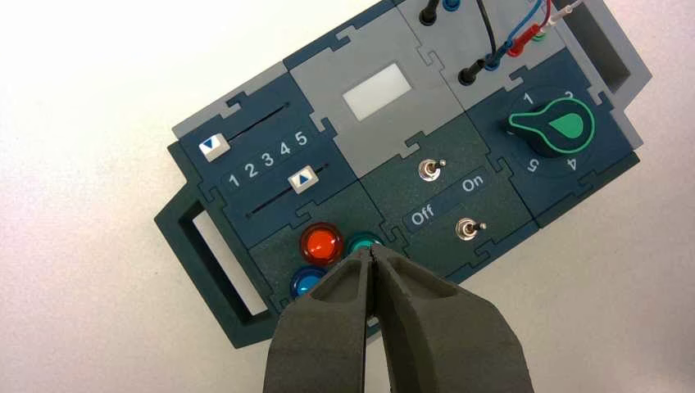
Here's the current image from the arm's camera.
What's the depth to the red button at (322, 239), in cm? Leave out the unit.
26.1

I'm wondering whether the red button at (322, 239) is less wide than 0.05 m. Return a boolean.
true

